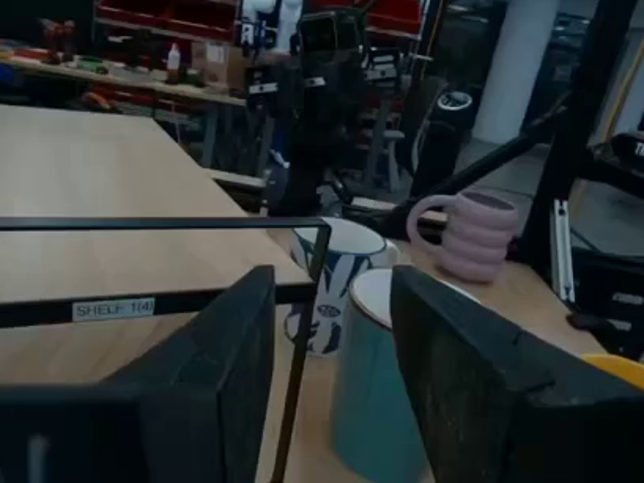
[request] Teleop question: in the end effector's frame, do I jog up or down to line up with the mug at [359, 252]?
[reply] Move down.
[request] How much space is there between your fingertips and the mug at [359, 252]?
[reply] Estimated at 31.0 cm.
